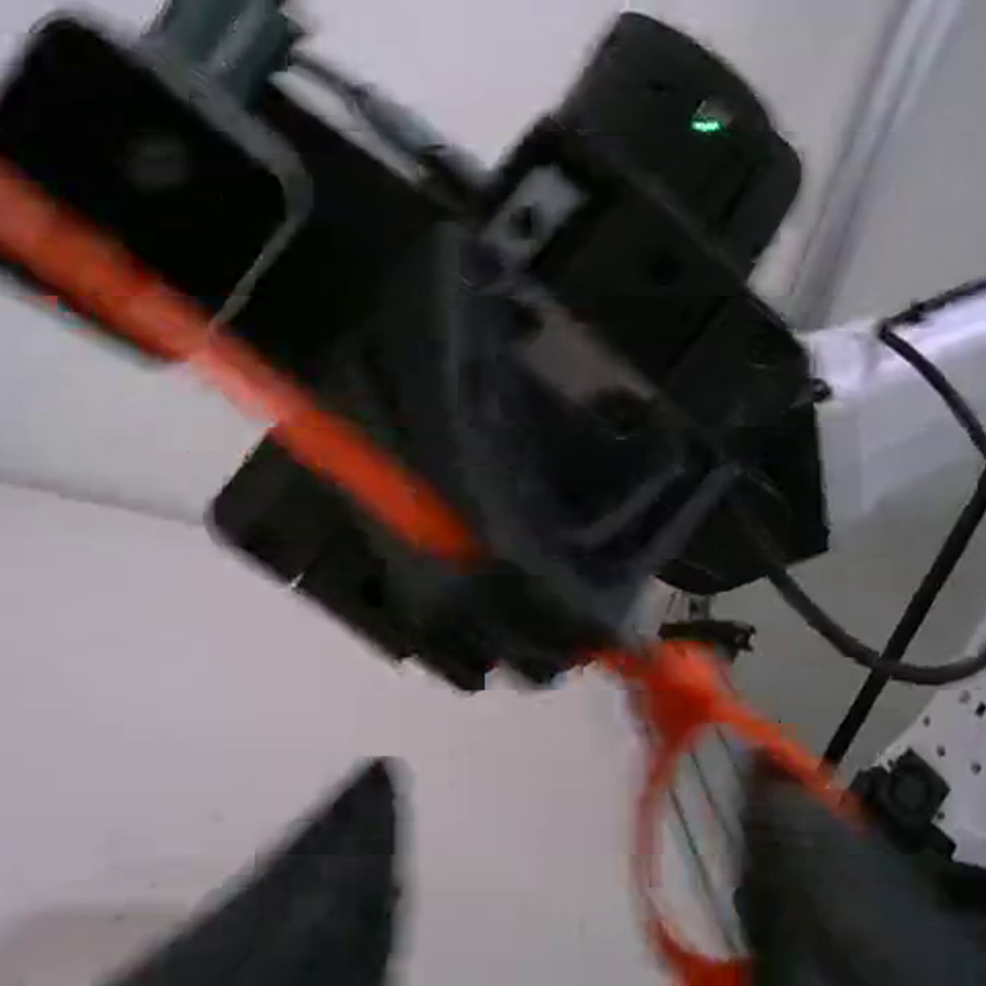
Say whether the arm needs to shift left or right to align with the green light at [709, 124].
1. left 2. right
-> 2
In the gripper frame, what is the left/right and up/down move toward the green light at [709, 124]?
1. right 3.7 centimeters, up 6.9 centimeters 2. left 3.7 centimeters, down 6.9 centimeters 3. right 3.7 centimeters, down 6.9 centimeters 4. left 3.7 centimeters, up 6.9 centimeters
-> 1
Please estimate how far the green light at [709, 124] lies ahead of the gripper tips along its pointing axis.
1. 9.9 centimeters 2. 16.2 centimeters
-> 2
